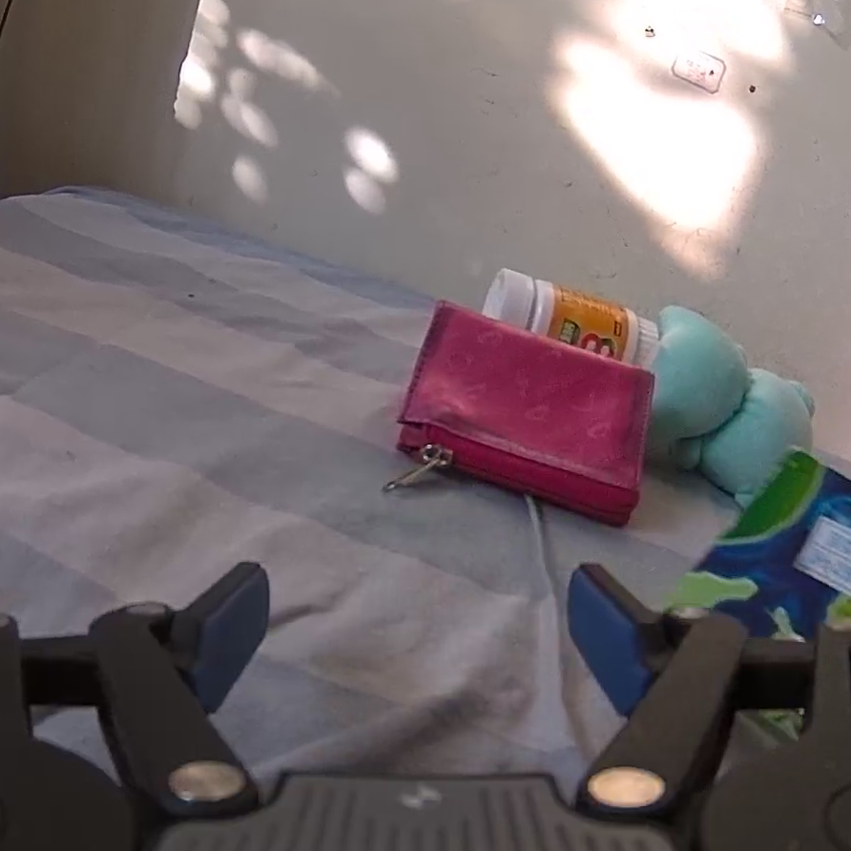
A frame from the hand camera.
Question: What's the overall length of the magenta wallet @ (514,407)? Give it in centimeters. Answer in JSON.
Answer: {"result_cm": 10.0}

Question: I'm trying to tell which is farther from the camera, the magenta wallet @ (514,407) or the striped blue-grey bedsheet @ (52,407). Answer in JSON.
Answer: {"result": "magenta wallet"}

